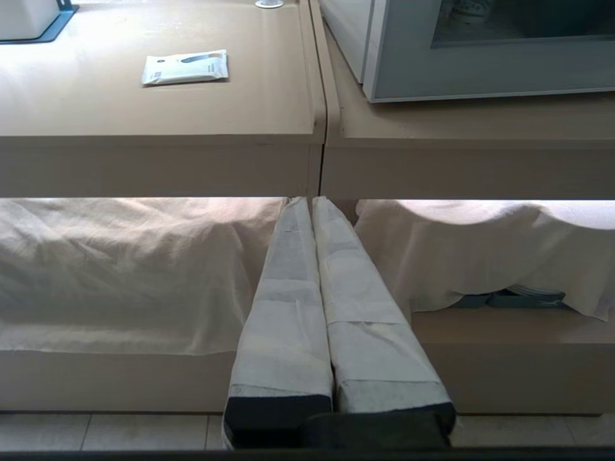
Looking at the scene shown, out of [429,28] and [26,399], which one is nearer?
[429,28]

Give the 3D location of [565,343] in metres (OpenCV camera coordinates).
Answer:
(0.530, 0.234, 0.898)

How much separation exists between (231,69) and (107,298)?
52.1 centimetres

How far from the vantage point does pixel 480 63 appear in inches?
20.52

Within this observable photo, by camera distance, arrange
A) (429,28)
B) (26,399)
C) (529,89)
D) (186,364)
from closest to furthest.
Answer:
1. (429,28)
2. (529,89)
3. (186,364)
4. (26,399)

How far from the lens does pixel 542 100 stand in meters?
0.581

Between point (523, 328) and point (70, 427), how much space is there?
1.146m

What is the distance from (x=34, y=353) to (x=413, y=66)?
2.947 ft

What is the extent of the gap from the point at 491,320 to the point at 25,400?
1150mm

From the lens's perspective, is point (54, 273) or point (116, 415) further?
point (116, 415)

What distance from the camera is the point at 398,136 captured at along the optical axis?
50.7cm

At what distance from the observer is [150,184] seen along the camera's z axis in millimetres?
534

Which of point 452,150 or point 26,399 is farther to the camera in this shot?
point 26,399

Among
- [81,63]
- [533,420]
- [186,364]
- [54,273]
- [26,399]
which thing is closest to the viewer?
[81,63]

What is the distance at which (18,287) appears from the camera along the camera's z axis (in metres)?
0.811

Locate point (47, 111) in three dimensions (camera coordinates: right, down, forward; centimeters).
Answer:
(-33.9, -15.5, 51.3)

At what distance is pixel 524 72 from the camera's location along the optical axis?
540 millimetres

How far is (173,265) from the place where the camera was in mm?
793

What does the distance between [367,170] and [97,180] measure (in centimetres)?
34.9

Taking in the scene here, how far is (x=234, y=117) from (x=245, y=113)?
1.7cm

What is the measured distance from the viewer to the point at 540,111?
56.2cm

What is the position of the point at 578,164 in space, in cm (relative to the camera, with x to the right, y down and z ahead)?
(33.5, -8.3, 54.7)

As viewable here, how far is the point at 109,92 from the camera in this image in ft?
1.811
